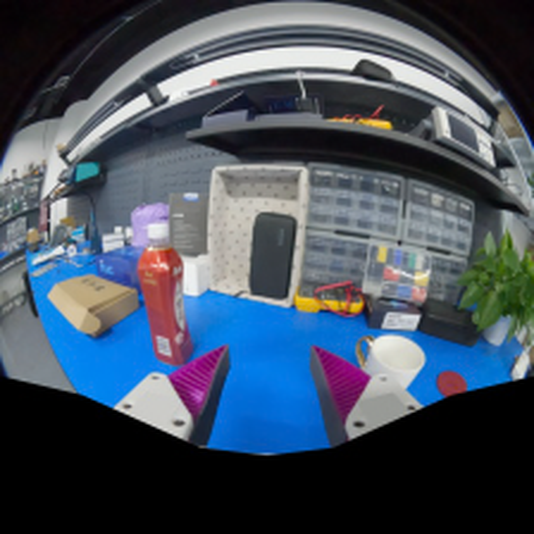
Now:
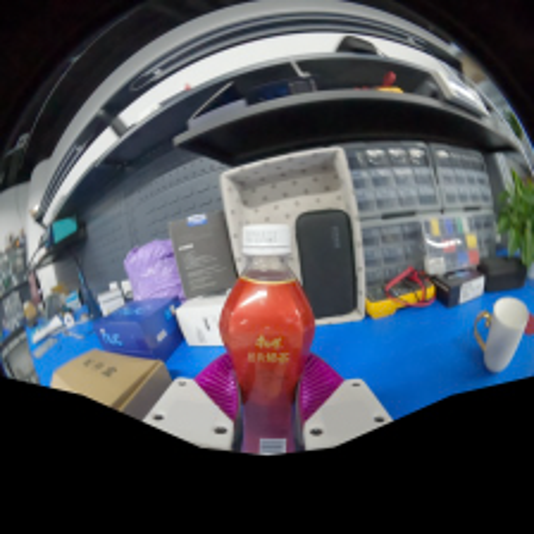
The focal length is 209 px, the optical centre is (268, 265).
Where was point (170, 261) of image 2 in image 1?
[165, 222]
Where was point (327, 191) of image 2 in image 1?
[292, 200]
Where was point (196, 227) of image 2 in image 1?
[189, 202]
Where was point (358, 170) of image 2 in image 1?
[326, 188]
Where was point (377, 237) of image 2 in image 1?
[328, 247]
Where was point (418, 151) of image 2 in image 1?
[392, 183]
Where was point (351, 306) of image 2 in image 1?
[283, 294]
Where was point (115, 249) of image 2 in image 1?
[128, 199]
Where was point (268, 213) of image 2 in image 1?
[243, 205]
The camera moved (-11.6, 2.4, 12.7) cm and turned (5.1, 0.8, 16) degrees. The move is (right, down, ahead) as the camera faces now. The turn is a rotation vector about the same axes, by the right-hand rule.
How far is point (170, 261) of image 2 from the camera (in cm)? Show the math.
In image 1: (165, 222)
Lens distortion: too large to triangulate
Estimated depth ≈ 51.4 cm
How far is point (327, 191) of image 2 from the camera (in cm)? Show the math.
In image 1: (292, 200)
Lens distortion: too large to triangulate
Estimated depth ≈ 42.5 cm
